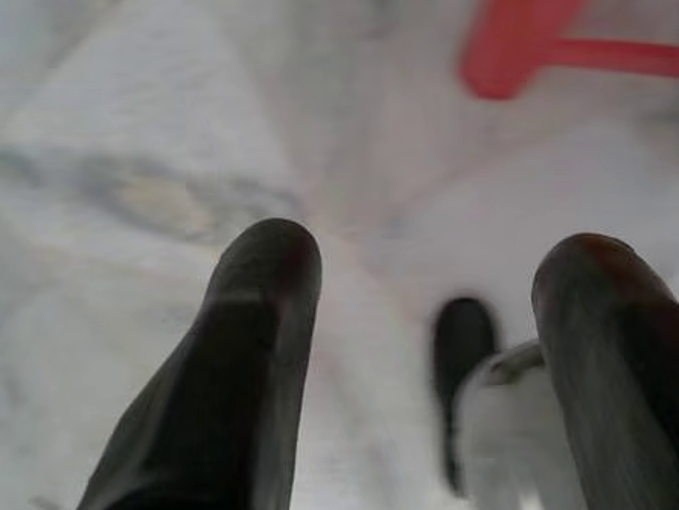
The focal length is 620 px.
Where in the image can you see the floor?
(76,102)

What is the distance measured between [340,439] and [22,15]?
2.029 feet

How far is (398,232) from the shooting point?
2.070 ft

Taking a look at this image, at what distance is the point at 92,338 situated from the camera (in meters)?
0.68

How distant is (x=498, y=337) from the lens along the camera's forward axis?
0.61 metres

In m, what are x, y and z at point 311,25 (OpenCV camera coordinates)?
(-0.029, -0.241, 0.647)

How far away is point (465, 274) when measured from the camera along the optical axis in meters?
0.62

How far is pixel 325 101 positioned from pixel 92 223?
0.924 feet

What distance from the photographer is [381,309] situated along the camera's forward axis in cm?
63.3

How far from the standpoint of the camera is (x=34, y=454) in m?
0.69

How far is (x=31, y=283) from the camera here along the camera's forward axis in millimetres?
692

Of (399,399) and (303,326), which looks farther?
(399,399)

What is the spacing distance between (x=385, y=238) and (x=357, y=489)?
0.26m

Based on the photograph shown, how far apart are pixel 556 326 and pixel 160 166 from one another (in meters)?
0.63

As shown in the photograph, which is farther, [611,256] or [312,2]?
[312,2]

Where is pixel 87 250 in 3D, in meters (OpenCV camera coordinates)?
(-0.269, -0.005, 0.681)

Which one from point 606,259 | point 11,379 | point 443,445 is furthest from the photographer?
point 11,379

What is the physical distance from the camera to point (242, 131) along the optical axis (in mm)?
655
